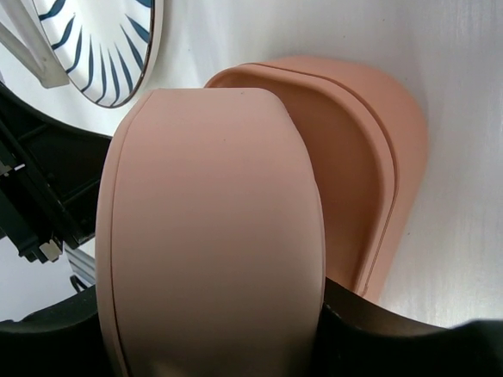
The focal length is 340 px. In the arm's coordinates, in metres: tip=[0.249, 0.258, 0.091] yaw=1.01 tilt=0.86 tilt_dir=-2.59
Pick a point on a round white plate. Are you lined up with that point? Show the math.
Round white plate: at (103, 35)
Where the gripper would land if it went straight down: (315, 191)
Gap right in the picture ≈ -0.209 m
Gap up in the picture ≈ 0.070 m
Picture right, in the arm's axes = (cos(yaw), sin(yaw)) = (cos(1.01), sin(1.01)) = (0.532, 0.847)
Picture up, in the arm's axes = (-sin(yaw), cos(yaw)) = (-0.847, 0.532)
Move = gap right · picture right + gap up · picture up = -0.209 · (0.532, 0.847) + 0.070 · (-0.847, 0.532) = (-0.170, -0.140) m
Target = tip + move = (0.249, 0.258) + (-0.170, -0.140) = (0.079, 0.118) m
Distance to move = √((-0.170)² + (-0.140)²) = 0.220 m
Lined up (within 0.02 m)? 0.220 ≥ 0.02, so no
